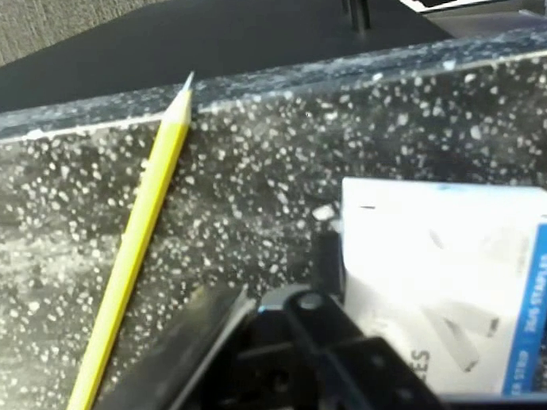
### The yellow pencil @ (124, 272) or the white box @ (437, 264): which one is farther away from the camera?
The yellow pencil

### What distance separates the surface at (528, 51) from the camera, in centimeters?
15.7 centimeters

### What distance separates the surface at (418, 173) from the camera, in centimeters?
17.3 centimeters

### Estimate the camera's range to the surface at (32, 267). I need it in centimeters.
19.6 centimeters

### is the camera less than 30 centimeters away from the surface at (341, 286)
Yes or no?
Yes

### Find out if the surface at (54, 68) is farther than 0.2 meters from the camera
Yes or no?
Yes

